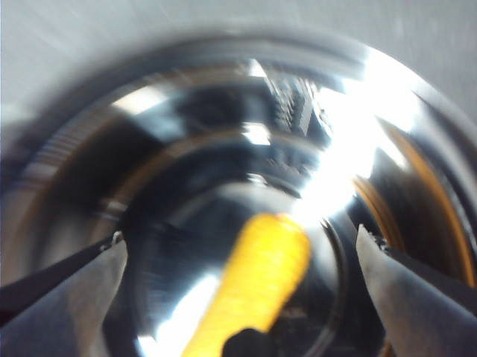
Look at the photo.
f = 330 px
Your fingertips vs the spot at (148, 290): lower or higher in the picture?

higher

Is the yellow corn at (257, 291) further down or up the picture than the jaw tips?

down

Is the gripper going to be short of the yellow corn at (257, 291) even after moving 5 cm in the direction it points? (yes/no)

no

